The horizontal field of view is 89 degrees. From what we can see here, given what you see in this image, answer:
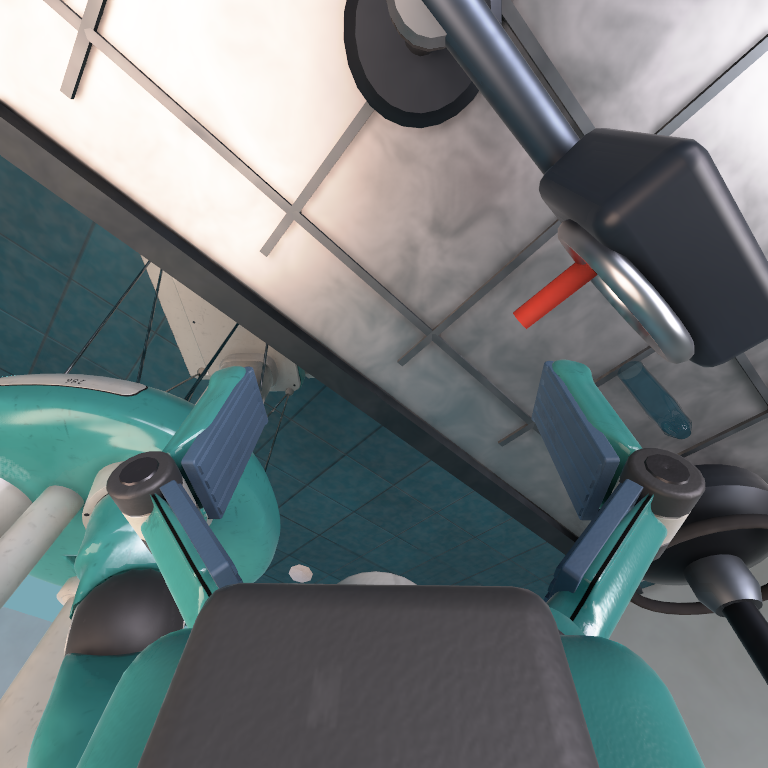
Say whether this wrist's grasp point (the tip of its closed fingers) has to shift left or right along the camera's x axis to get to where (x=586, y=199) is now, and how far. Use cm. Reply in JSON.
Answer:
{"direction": "right", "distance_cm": 6.8}

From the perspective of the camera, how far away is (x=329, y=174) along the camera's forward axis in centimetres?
33.0

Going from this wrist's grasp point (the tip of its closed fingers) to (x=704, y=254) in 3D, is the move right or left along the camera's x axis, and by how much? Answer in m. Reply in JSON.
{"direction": "right", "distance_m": 0.103}

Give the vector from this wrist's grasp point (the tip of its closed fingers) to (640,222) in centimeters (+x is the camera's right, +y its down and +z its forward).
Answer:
(7.8, -5.4, -1.2)

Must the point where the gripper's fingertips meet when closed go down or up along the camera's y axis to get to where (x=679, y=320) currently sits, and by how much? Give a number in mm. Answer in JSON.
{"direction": "up", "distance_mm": 24}

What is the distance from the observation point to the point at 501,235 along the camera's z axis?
0.353m

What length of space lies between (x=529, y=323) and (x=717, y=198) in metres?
0.091

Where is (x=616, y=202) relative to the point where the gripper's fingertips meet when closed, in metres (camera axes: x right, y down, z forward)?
(0.070, -0.061, -0.012)

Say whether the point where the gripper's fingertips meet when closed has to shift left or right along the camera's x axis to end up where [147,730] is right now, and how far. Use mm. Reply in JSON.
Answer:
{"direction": "left", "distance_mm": 31}

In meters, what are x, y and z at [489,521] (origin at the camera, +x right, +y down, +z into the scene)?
(0.545, 0.711, 1.999)

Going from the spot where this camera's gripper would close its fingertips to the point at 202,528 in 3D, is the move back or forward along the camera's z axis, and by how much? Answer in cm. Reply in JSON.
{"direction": "back", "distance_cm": 5.6}

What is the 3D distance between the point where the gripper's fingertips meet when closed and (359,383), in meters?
0.305

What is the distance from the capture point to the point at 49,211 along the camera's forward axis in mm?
1181

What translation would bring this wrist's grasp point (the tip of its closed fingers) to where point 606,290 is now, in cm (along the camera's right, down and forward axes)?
(10.5, -4.8, 5.4)

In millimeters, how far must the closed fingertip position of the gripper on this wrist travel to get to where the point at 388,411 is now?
328

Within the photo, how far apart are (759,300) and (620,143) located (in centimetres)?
7.5

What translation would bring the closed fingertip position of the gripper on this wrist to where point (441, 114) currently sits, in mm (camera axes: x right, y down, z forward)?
(39, -206, 155)

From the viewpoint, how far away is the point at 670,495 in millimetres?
81

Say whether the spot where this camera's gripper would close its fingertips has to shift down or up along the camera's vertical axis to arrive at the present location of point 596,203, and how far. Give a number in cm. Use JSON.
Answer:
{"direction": "up", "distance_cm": 6.4}

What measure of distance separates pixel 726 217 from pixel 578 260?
0.211 ft
